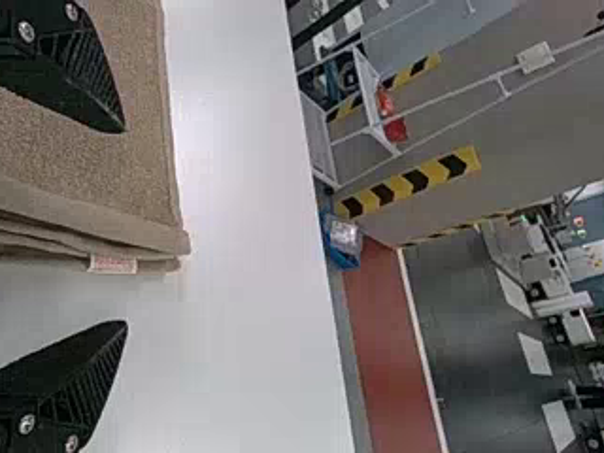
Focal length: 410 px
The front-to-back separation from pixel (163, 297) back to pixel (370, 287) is 2.3 metres.
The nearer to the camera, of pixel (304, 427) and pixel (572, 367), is pixel (304, 427).
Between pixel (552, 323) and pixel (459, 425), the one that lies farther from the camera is pixel (552, 323).
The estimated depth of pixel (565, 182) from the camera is 2.3 metres.
